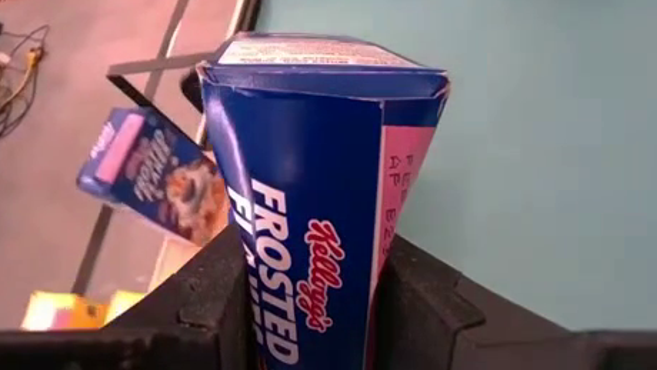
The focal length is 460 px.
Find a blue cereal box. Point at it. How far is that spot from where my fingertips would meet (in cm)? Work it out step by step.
Where the fingertips would meet: at (305, 235), depth: about 11.0 cm
Blue cereal box: at (149, 172), depth: about 35.3 cm
Forward = object depth - fingertip depth = 35.3 - 11.0 = 24.3 cm
Right of the fingertips: about -9.6 cm
Down from the fingertips: about -0.6 cm
Total distance = sqrt(forward^2 + right^2 + down^2) = sqrt(24.3^2 + (-9.6)^2 + (-0.6)^2) = 26.1 cm
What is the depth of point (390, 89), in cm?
6.7
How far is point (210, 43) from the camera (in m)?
2.03
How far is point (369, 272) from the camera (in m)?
0.07
